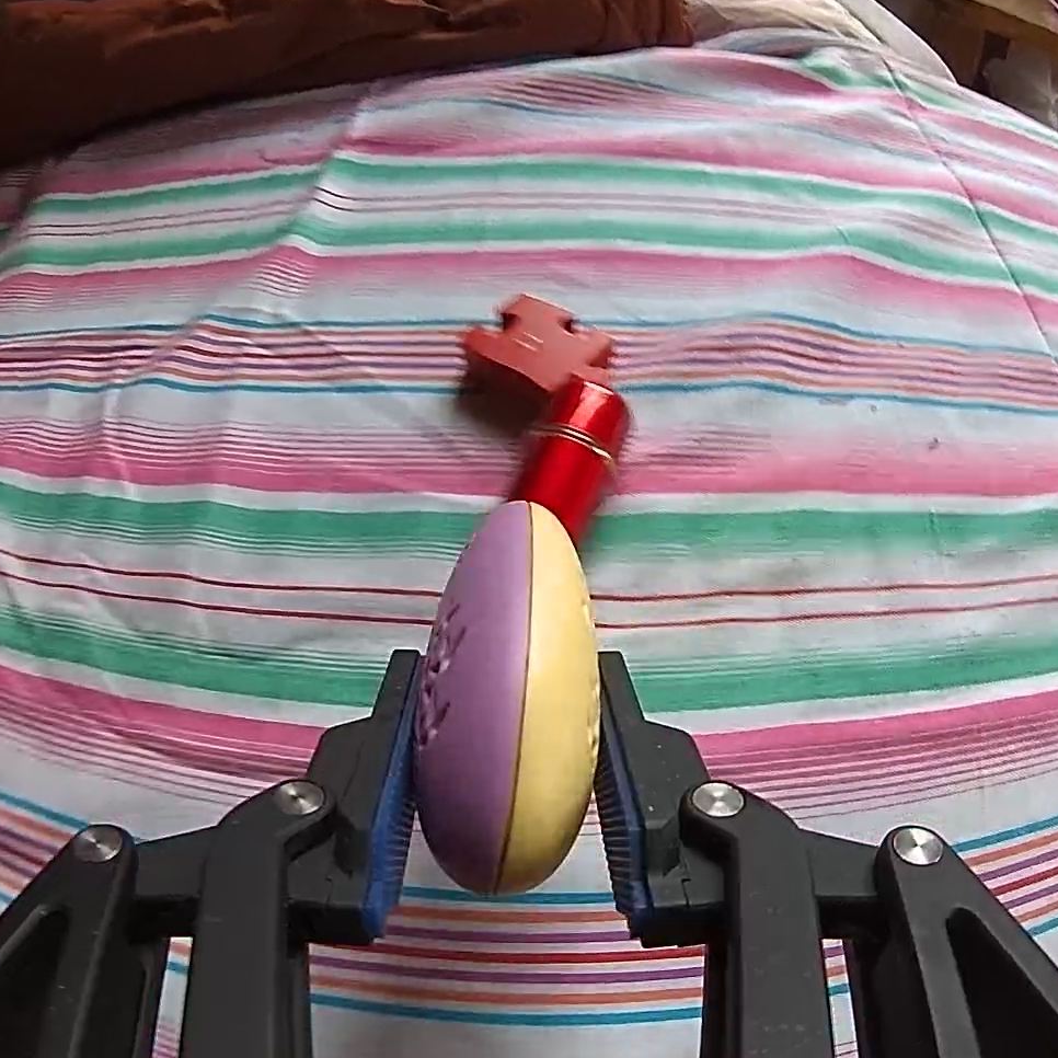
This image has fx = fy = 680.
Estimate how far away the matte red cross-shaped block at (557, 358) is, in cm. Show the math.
Real span ≈ 4.6 cm
Endpoints: (469, 329), (607, 375)
Span in the image = √((607 − 469)² + (375 − 329)²) = 145 px
Depth = focal length × real span ÷ span in the image = 680 × 4.6 ÷ 145 = 21.6 cm
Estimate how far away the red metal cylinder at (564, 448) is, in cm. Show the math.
Real span ≈ 2.5 cm
Endpoints: (531, 430), (614, 477)
Span in the image = √((614 − 531)² + (477 − 430)²) = 95 px
Depth = focal length × real span ÷ span in the image = 680 × 2.5 ÷ 95 = 17.9 cm
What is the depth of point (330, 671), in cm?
16.5
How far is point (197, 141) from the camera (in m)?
0.311
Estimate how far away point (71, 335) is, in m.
0.233
